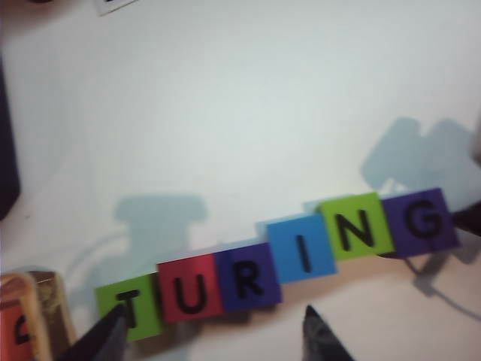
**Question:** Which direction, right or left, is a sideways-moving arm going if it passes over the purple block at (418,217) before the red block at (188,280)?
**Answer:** Left

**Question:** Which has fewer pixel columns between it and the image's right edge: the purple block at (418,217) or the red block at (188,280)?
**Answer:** The purple block

